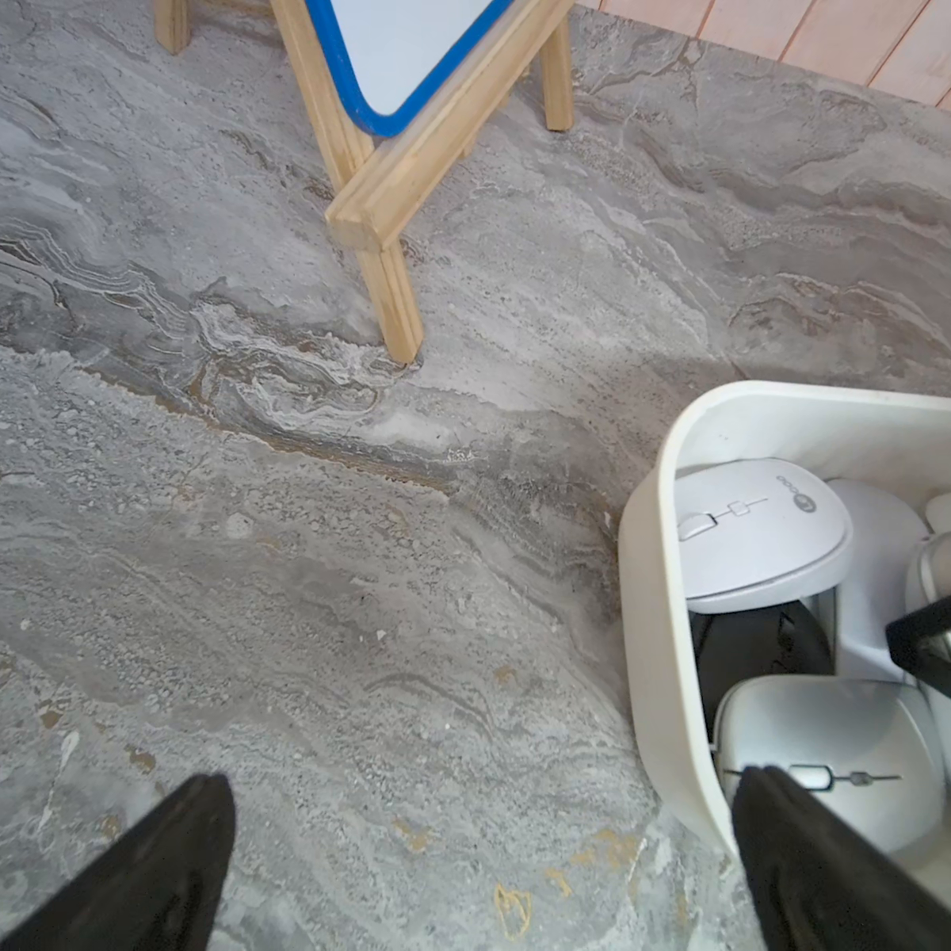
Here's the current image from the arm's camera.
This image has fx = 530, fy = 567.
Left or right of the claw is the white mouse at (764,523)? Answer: right
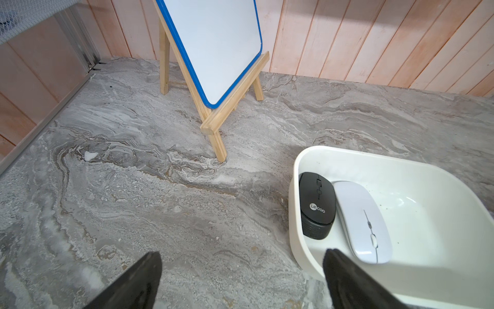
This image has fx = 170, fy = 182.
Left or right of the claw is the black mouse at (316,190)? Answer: right
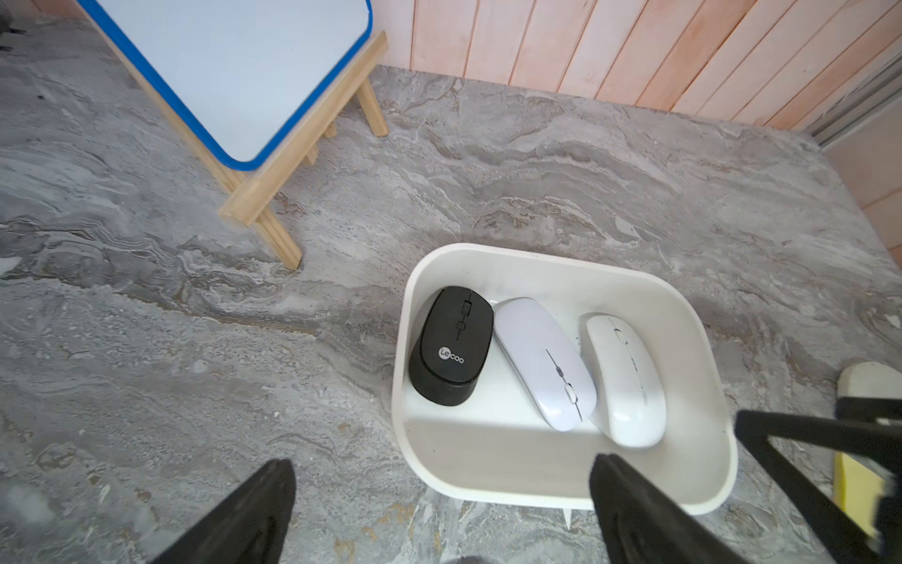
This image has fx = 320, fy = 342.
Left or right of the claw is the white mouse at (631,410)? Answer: right
